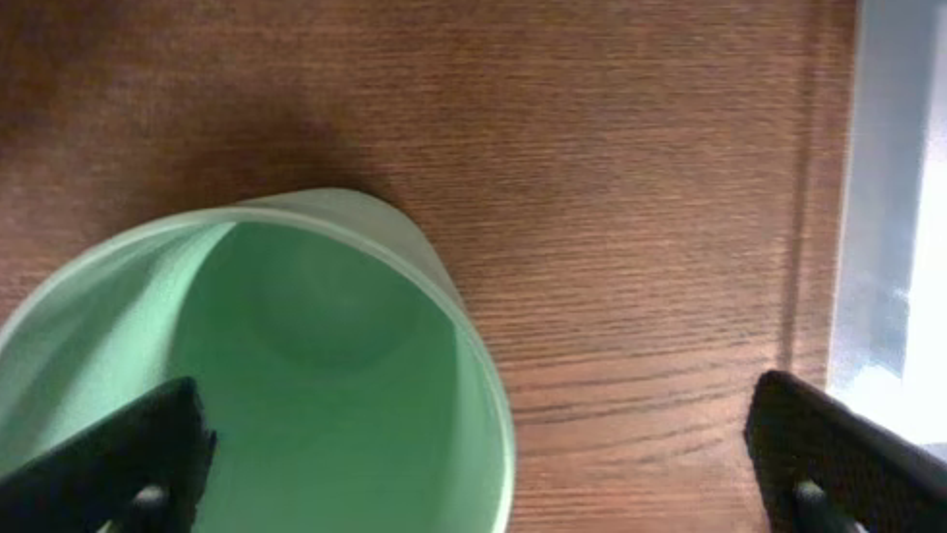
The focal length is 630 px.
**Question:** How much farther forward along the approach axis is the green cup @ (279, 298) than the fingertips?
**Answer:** Approximately 6.7 centimetres

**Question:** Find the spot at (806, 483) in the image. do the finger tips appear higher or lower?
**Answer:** Higher

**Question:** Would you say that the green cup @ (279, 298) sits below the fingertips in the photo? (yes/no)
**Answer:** No

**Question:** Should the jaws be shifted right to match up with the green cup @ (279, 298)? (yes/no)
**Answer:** No

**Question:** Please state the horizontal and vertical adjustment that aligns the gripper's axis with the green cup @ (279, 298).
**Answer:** Left by 5.5 centimetres; down by 2.9 centimetres

